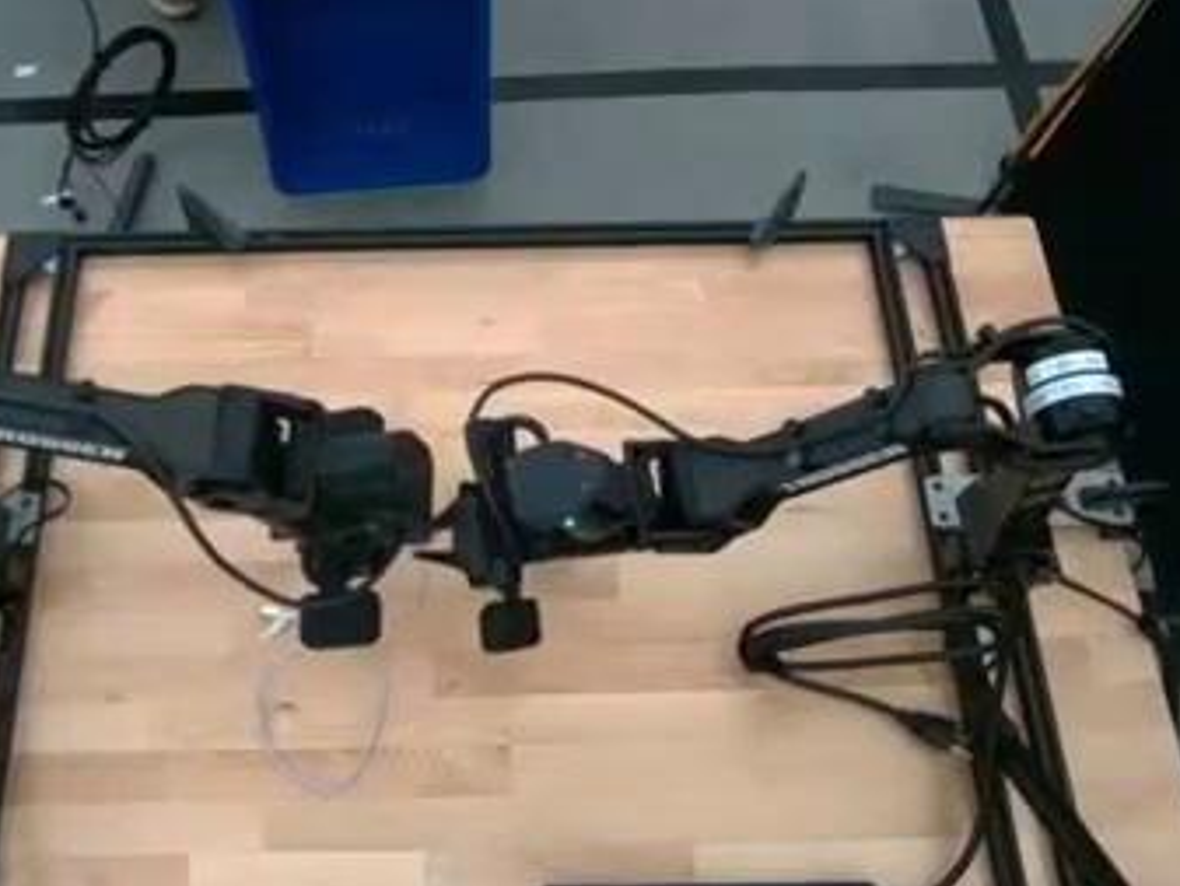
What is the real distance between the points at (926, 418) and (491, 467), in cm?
34.2
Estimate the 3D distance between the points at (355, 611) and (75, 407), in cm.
25.8
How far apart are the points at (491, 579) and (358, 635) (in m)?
0.106
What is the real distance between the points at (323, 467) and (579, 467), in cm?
17.5
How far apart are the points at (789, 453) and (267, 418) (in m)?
0.350
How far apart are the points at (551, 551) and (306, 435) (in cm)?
21.9
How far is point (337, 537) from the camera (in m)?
0.822
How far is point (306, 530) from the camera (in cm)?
79.4
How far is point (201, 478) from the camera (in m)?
0.695
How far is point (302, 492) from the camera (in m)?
0.729
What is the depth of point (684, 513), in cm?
79.3
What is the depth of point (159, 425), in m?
0.695
